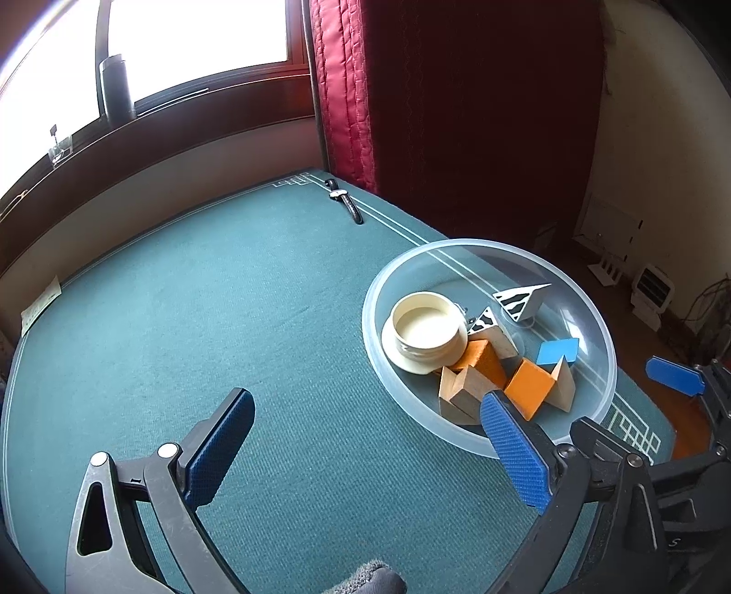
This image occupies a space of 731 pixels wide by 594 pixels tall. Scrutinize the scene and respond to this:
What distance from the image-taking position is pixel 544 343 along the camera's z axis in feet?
0.719

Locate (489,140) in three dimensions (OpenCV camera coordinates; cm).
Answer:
(28.0, -38.4, 51.1)

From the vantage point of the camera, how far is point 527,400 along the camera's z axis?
168 mm

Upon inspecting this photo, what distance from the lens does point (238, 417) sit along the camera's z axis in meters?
0.085

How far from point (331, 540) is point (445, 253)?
0.893ft

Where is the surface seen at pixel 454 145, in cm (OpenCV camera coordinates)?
(17.3, -32.1, 46.5)

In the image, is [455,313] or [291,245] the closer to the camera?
[455,313]

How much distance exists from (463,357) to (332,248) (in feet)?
0.688

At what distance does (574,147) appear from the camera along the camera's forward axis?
871 mm

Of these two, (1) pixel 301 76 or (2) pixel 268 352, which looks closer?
(2) pixel 268 352

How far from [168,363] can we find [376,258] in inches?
9.81

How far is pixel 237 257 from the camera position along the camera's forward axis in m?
0.332

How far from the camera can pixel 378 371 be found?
174 millimetres

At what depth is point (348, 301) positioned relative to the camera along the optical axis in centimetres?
26.8

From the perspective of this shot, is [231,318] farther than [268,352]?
Yes

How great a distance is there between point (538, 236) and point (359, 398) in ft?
3.686

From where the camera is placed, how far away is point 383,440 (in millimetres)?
174

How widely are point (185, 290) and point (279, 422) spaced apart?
21.6cm

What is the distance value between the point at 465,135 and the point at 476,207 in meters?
0.192

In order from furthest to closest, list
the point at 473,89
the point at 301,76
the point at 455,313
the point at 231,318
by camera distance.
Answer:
the point at 301,76 > the point at 473,89 > the point at 231,318 > the point at 455,313

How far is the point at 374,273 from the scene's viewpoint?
299mm

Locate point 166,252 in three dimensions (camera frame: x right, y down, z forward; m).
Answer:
(-0.313, -0.088, 0.356)

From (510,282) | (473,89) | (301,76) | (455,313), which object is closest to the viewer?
(455,313)
